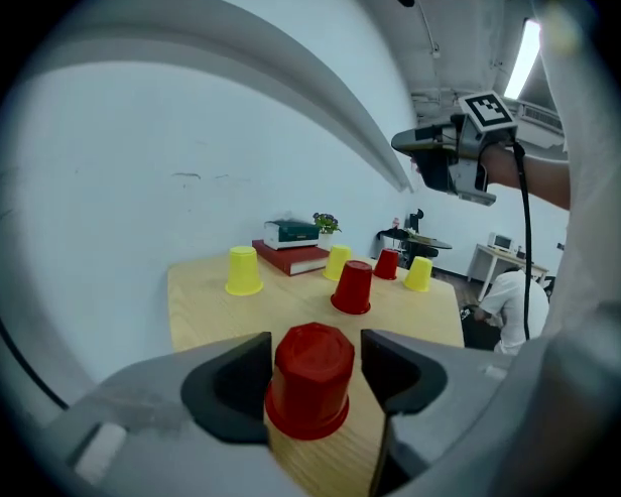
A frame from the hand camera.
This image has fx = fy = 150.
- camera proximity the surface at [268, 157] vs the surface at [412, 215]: the surface at [268, 157]
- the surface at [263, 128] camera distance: 46 cm
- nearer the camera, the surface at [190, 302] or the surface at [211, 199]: the surface at [190, 302]
